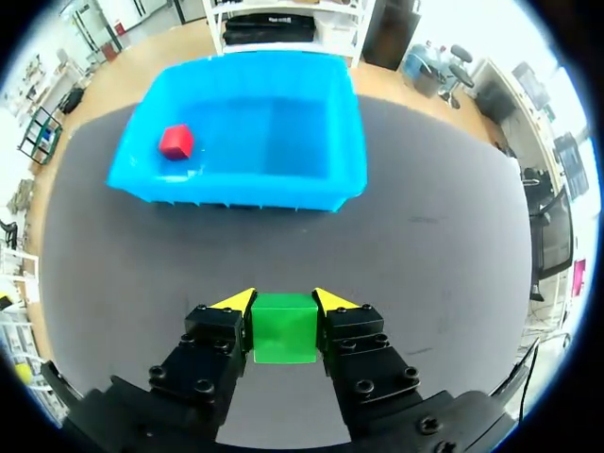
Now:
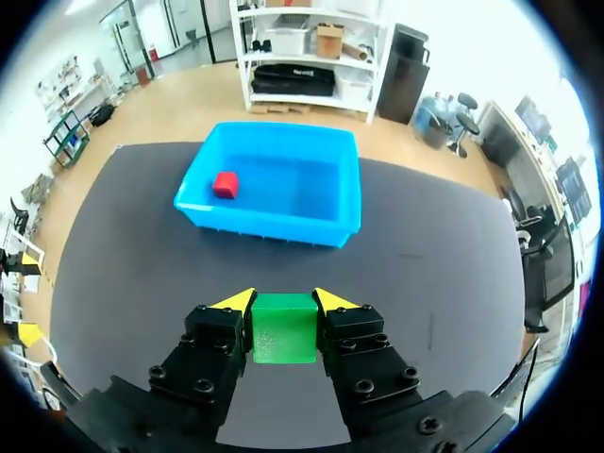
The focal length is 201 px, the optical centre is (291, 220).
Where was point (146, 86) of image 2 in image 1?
[114, 60]
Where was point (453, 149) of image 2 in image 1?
[445, 99]
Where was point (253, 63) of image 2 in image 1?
[224, 16]
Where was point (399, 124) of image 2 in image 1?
[387, 70]
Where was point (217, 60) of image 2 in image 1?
[186, 20]
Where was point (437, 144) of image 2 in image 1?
[428, 92]
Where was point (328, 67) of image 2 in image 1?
[307, 13]
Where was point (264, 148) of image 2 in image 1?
[226, 90]
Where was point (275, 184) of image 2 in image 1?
[242, 132]
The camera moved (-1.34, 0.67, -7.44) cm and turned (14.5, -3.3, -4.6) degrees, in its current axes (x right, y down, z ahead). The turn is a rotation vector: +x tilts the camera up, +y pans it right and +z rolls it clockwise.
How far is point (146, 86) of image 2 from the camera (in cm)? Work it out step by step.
In image 1: (114, 60)
Lens distortion: too large to triangulate
Estimated depth ≈ 234.3 cm
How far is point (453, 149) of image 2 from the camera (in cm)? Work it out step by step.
In image 1: (445, 99)
Lens distortion: too large to triangulate
Estimated depth ≈ 145.1 cm
